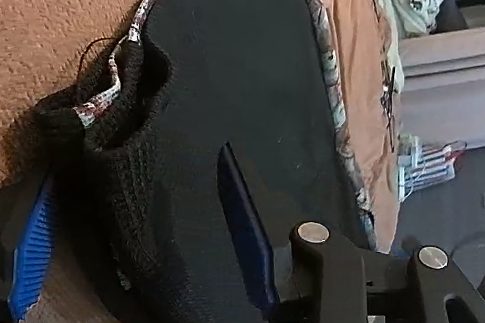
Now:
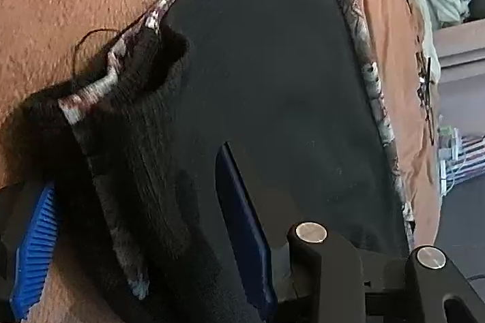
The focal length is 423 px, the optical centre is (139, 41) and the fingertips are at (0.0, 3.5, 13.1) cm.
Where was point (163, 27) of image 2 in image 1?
[144, 39]
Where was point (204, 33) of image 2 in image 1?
[183, 35]
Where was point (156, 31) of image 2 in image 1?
[138, 43]
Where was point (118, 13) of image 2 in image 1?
[114, 20]
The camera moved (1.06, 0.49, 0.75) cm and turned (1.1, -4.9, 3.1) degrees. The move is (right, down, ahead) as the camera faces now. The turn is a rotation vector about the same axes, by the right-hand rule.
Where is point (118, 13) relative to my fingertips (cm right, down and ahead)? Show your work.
Match in image 1: (114, 20)
Lens distortion: small
With the camera's turn undone = (114, 20) rotated by (-1.1, 4.9, -3.1) degrees = (149, 29)
Shift in x = 149 - 118 = 31 px
Pixels from centre = 149 - 139 = 10 px
Depth = (focal length * move right - pixels from centre * move ahead) / shift = (423 * 1.06 - 10 * 0.75) / 31 = (448.38 - 7.5) / 31 = 440.88 / 31 = 14.2 cm
Right of the camera = (x - centre x) * depth / focal length = (118 - 139) * 14.2 / 423 = -0.7 cm
Down from the camera = (y - centre y) * depth / focal length = (13 - 41) * 14.2 / 423 = -0.9 cm
From the fingertips = (right, down, depth) - fingertips = (-0.7, -0.9, 14.2) - (0.0, 3.5, 13.1) = (-0.7, -4.4, 1.1) cm
Between the fingers? no
